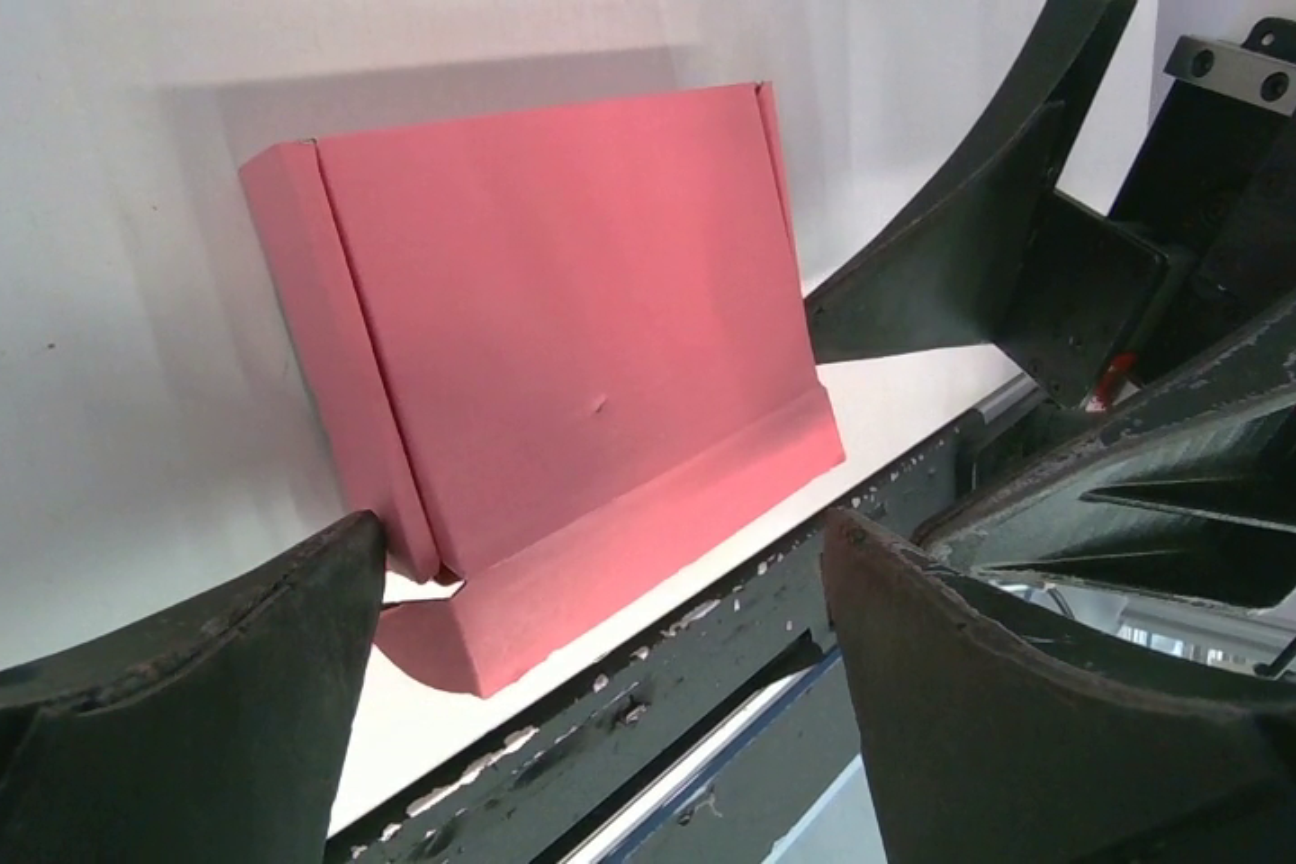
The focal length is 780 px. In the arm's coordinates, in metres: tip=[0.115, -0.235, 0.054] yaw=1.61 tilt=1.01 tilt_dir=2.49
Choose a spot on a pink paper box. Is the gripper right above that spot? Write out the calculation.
Pink paper box: at (535, 261)
Going straight down, the gripper lands at: (572, 519)
Gap right in the image ≈ -0.003 m
Gap up in the image ≈ 0.051 m
Image right, in the arm's axes = (cos(yaw), sin(yaw)) = (cos(1.61), sin(1.61)) = (-0.039, 0.999)
Image up, in the arm's axes = (-sin(yaw), cos(yaw)) = (-0.999, -0.039)
Move = gap right × image right + gap up × image up = -0.003 × (-0.039, 0.999) + 0.051 × (-0.999, -0.039) = (-0.051, -0.005) m
Target = tip + move = (0.115, -0.235) + (-0.051, -0.005) = (0.064, -0.240) m
Length of the move = √((-0.051)² + (-0.005)²) = 0.051 m
Lined up (within 0.02 m)? 0.051 ≥ 0.02, so no
